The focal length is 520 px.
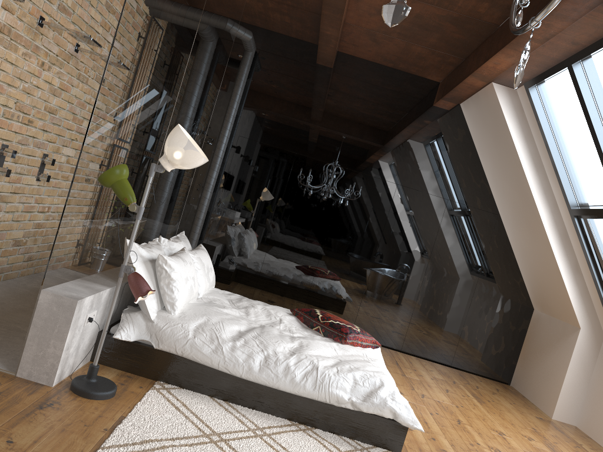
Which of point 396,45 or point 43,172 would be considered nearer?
point 43,172

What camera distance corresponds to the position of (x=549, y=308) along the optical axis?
6091mm

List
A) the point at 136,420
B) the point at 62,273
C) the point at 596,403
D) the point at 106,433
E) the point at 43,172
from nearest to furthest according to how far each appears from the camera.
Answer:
the point at 106,433, the point at 136,420, the point at 62,273, the point at 43,172, the point at 596,403

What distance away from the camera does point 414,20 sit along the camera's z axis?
4954mm

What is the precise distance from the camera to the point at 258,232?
21.5ft

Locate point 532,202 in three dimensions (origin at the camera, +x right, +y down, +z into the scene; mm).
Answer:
(2436, -251, 5503)

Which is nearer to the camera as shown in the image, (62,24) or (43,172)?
(62,24)

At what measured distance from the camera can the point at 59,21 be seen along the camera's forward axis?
4149 millimetres

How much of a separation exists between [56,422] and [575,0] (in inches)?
149

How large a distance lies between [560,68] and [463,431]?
10.4 feet

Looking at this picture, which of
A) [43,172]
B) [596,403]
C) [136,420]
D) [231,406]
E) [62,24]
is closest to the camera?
[136,420]

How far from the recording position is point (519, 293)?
6.56m

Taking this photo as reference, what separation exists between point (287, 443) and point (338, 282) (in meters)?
3.63

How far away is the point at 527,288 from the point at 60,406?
5591mm

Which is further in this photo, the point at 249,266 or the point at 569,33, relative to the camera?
the point at 249,266

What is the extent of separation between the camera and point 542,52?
4382mm

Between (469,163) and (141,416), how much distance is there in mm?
5082

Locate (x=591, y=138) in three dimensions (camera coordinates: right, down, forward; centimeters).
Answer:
(253, -76, 455)

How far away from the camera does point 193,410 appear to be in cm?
307

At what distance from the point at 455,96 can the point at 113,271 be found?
414 cm

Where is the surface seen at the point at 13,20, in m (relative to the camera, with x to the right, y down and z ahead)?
(-1.98, -1.42, 3.60)

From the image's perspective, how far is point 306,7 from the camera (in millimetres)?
5435

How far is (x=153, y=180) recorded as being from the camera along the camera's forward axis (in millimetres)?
4256
